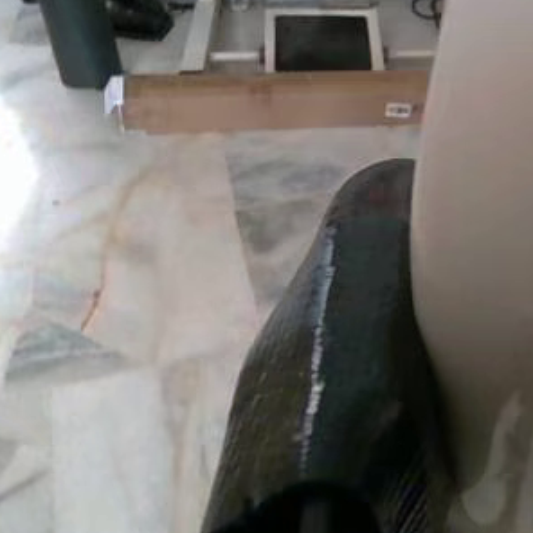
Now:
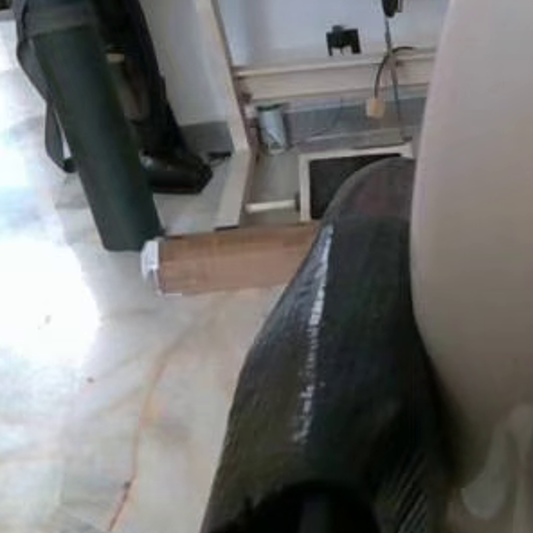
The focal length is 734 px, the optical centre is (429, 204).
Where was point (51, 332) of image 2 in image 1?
[12, 157]
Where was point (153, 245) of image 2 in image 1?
[118, 81]
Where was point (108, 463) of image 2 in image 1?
[78, 275]
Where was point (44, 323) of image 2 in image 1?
[4, 148]
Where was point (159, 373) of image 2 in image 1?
[124, 201]
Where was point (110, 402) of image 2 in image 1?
[77, 223]
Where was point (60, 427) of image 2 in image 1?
[28, 242]
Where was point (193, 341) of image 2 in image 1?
[157, 175]
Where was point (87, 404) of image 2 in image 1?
[53, 223]
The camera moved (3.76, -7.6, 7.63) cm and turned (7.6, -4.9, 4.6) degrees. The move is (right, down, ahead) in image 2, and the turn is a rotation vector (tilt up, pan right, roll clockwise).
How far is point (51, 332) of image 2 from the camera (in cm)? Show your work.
In image 1: (12, 157)
Lens distortion: small
Corrected for the turn = (12, 157) rotated by (-7.6, 4.9, -4.6) degrees = (92, 284)
Shift in y = 284 − 332 = -48 px
Pixels from centre = 284 − 204 = 80 px
Depth = (focal length × move down − pixels from centre × move ahead) ÷ shift = (734 × (-7.6) − 80 × 7.63) ÷ (-48) = (-5578.4 − 610.4) ÷ (-48) = -6188.8 ÷ (-48) = 128.9 cm
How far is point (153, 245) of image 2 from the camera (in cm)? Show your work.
In image 1: (118, 81)
Lens distortion: small
Corrected for the turn = (118, 81) rotated by (-7.6, 4.9, -4.6) degrees = (188, 203)
Shift in y = 203 − 245 = -42 px
Pixels from centre = 203 − 204 = -1 px
Depth = (focal length × move down − pixels from centre × move ahead) ÷ shift = (734 × (-7.6) − (-1) × 7.63) ÷ (-42) = (-5578.4 − (-7.63)) ÷ (-42) = -5570.77 ÷ (-42) = 132.6 cm
